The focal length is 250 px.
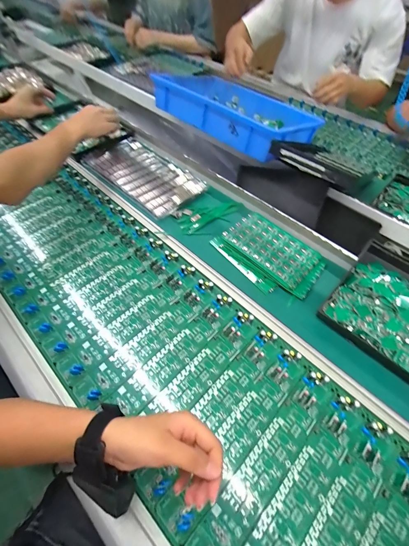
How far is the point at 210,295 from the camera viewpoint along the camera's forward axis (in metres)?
0.470

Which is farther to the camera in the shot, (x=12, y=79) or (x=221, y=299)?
(x=12, y=79)

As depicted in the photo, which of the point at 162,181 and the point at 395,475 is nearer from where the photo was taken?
the point at 395,475

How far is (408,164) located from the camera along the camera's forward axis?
0.754 metres

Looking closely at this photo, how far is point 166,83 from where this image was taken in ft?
2.135

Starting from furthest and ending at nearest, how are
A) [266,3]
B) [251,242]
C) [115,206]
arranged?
[266,3], [115,206], [251,242]

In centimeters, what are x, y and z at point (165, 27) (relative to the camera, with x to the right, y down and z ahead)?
(-19.7, -122.8, 126.8)

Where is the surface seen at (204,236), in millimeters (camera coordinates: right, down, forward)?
(0, -79, 554)

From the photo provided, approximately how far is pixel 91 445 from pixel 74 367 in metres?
0.157

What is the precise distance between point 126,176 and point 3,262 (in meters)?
0.328

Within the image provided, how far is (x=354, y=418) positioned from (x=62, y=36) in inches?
74.69

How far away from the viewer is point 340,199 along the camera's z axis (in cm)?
58.8

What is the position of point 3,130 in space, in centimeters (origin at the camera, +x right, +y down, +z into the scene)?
(-63.0, -44.6, 79.2)

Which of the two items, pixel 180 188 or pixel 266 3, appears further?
pixel 266 3

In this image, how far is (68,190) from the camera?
603 millimetres

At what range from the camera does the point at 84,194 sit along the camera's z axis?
1.993 feet

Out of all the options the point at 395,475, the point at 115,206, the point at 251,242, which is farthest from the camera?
the point at 115,206

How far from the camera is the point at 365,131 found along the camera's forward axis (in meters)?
0.864

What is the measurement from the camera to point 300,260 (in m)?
0.490

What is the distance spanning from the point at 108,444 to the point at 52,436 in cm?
6.9

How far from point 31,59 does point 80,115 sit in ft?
5.518

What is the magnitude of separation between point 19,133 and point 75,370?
80.0 centimetres

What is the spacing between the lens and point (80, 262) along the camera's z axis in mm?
501
